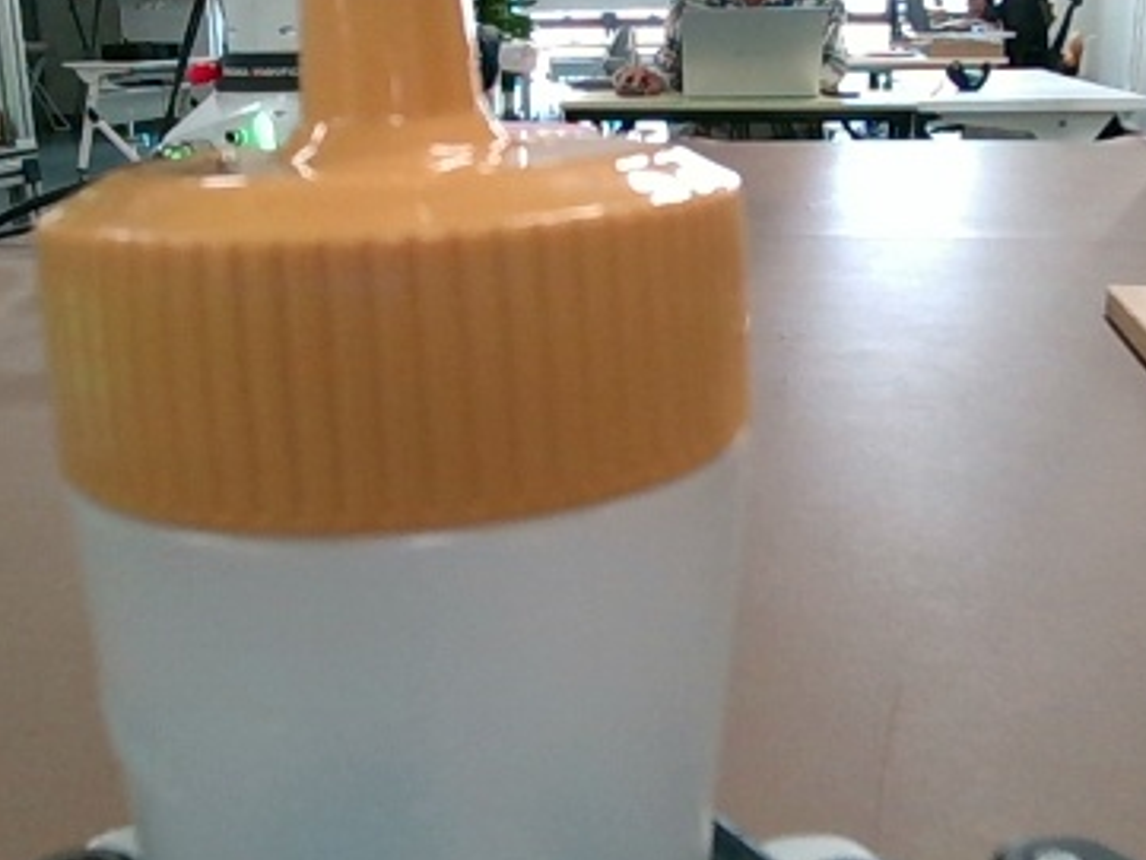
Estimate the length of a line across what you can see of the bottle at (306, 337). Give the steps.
Actual size ≈ 4.8 cm
Endpoints: (46, 337), (747, 337)
Size in the image = 747 - 46 = 701 px
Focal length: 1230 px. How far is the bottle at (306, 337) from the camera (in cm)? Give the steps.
Distance from the camera = focal length · actual size / size in the image = 1230 · 4.8 / 701 = 8.4 cm
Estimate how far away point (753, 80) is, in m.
2.773
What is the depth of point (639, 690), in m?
0.086
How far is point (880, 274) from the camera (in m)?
0.848
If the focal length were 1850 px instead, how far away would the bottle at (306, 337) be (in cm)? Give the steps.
Distance from the camera = focal length · actual size / size in the image = 1850 · 4.8 / 701 = 12.7 cm
